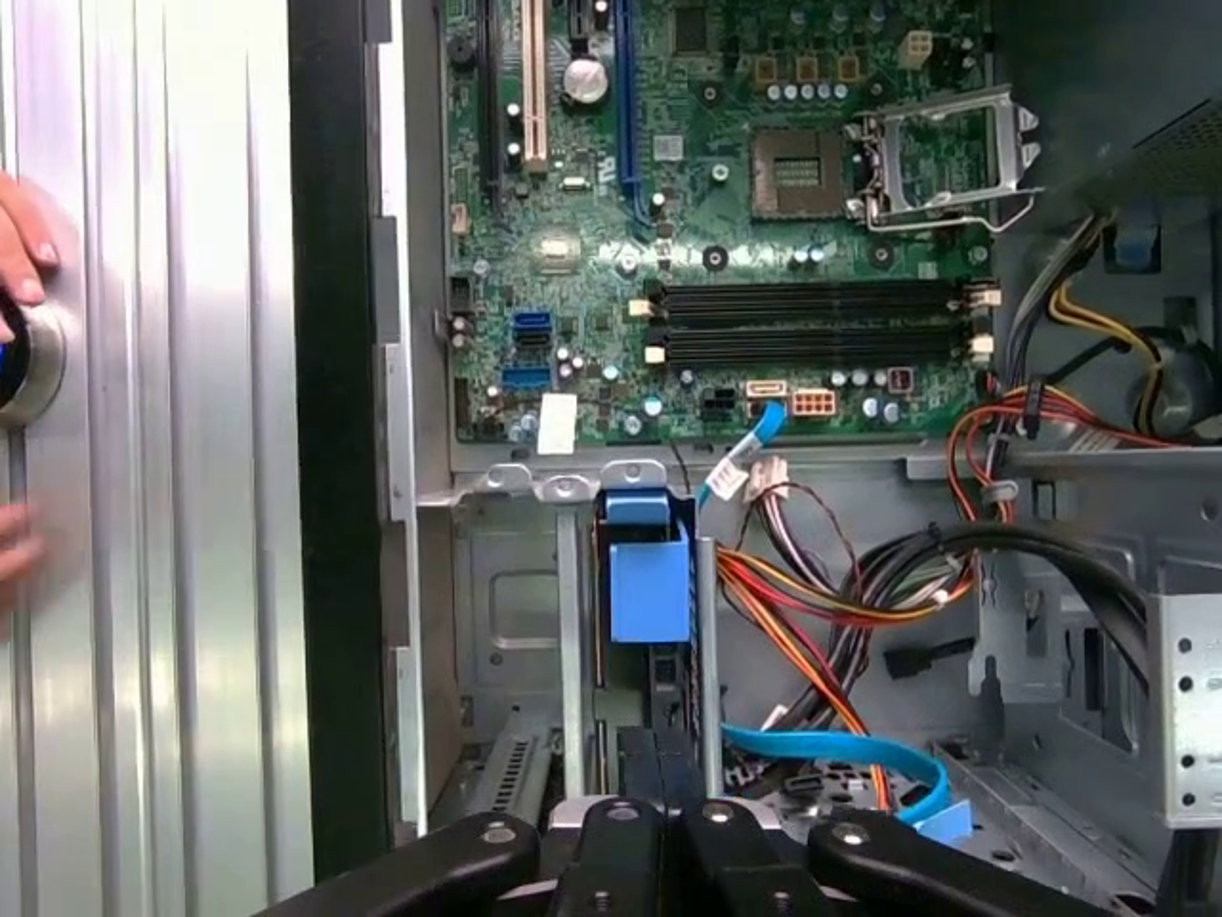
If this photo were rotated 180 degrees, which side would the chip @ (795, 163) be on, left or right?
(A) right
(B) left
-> B
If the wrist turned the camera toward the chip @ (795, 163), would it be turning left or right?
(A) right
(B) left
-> A
